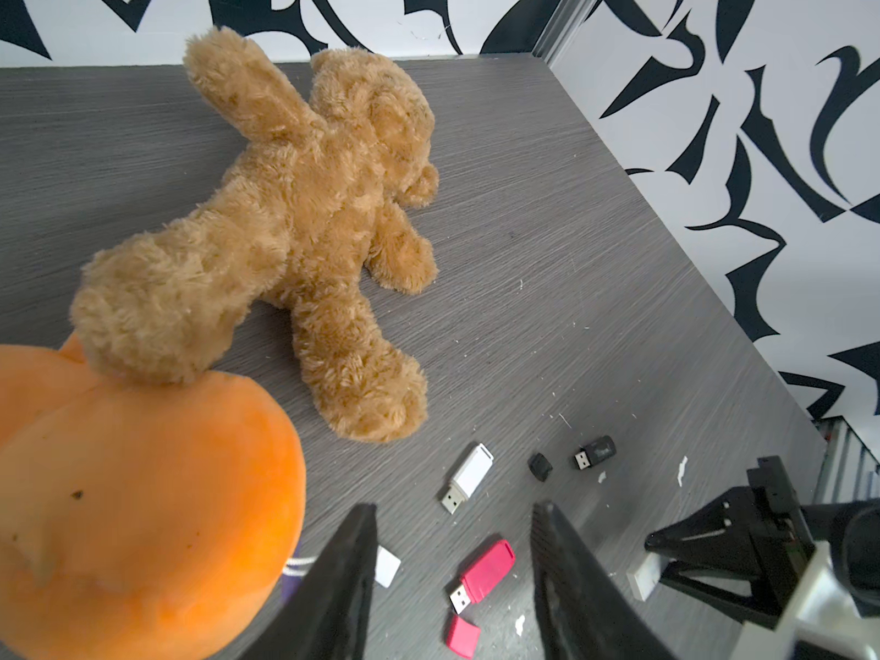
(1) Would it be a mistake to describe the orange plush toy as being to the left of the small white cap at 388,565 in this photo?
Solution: No.
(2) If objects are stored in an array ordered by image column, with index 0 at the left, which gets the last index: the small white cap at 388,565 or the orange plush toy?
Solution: The small white cap.
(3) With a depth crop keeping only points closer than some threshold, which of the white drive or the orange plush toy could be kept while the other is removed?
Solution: The orange plush toy.
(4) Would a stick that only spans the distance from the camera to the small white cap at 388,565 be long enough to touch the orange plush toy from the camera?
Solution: Yes.
